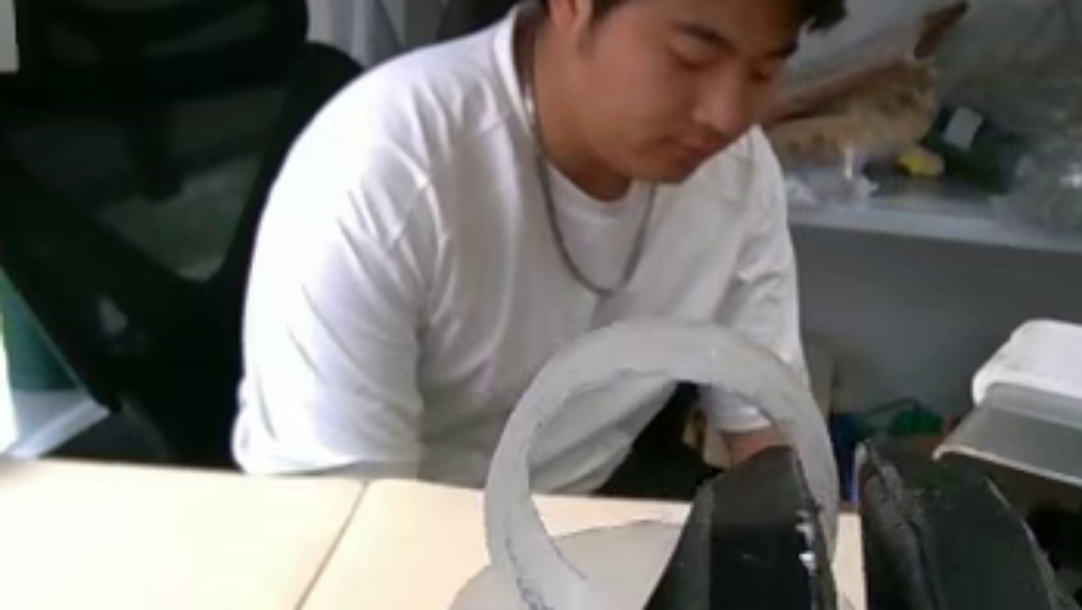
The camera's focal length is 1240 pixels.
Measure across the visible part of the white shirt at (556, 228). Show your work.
Real size ~ 44.8 cm
Edge pixels: (244, 342), (770, 151)
Apparent size = sqrt((770 - 244)**2 + (342 - 151)**2) = 560 px
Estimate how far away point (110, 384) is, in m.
1.096
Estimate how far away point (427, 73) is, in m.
0.876
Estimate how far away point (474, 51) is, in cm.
89.2
